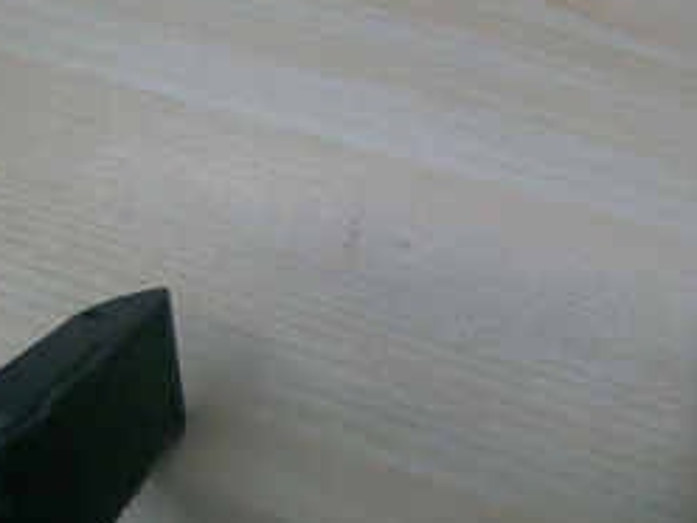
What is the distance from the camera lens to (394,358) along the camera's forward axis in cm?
10.3

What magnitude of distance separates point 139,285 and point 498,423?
6.7 cm

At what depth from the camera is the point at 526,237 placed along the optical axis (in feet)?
0.364

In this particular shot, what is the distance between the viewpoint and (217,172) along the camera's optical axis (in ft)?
0.407

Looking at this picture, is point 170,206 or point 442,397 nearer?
point 442,397

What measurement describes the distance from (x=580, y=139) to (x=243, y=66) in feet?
0.242

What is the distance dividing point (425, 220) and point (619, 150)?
4.3 centimetres

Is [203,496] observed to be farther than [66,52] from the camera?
No

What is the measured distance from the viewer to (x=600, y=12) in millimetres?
136

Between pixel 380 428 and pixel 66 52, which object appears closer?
pixel 380 428

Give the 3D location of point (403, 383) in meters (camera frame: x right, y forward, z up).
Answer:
(0.009, 0.101, -0.020)

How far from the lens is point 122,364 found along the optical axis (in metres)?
0.074

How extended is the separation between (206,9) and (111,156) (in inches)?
1.71

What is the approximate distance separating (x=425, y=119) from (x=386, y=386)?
2.23 inches

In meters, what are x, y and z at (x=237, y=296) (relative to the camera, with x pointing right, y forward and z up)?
(-0.019, 0.111, -0.006)

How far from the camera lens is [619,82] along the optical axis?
4.96 inches

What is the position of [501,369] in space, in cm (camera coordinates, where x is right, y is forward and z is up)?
(2.6, 10.0, -1.8)

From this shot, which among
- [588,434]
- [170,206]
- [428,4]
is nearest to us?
[588,434]

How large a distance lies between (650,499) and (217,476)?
67 mm

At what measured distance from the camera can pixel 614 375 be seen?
0.098m

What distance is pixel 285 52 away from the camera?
0.138 m

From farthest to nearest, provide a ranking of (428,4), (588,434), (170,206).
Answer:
(428,4) > (170,206) > (588,434)

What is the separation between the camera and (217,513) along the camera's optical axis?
0.310 ft
